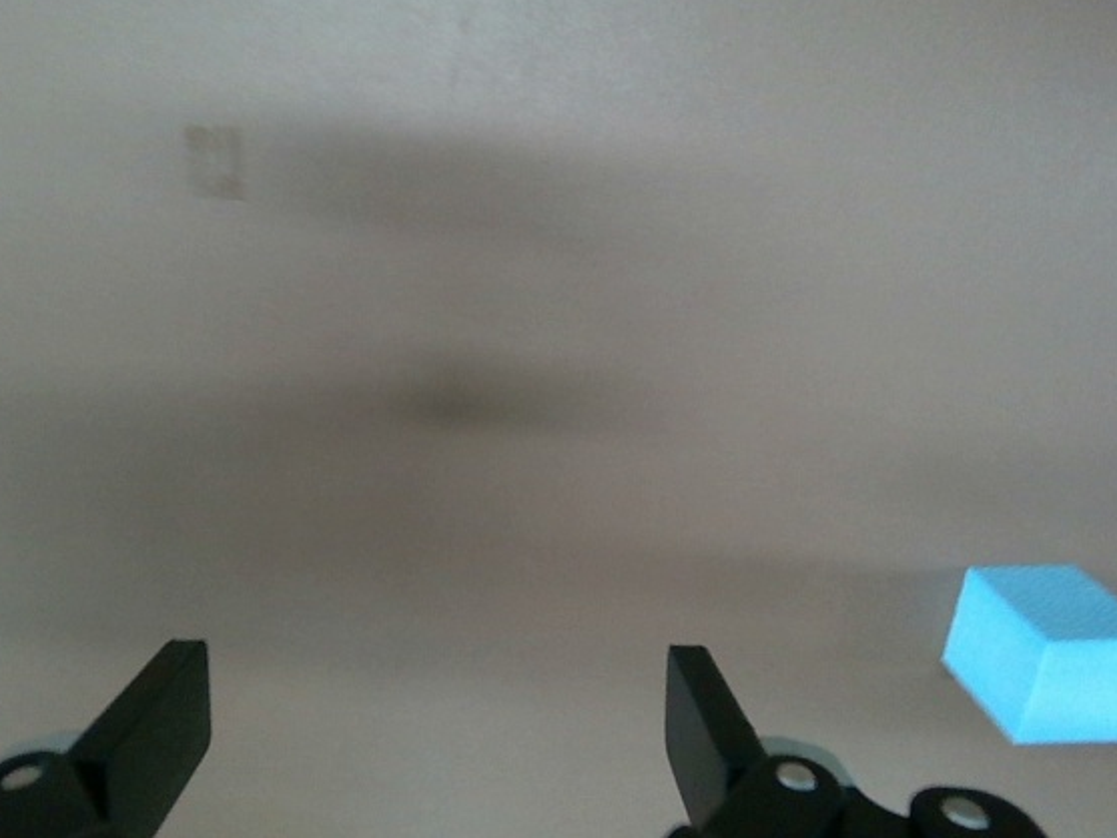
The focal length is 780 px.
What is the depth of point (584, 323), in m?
0.347
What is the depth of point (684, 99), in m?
0.316
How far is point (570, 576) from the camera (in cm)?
39.3
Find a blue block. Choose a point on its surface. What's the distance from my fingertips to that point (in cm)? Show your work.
Where the fingertips would meet: at (440, 659), depth: about 16.4 cm
Blue block: at (1037, 632), depth: about 36.3 cm
Ahead = object depth - fingertip depth = 36.3 - 16.4 = 19.9 cm
Right of the fingertips: about 26.9 cm
Down from the fingertips: about 6.4 cm
Total distance = sqrt(ahead^2 + right^2 + down^2) = sqrt(19.9^2 + 26.9^2 + 6.4^2) = 34.1 cm
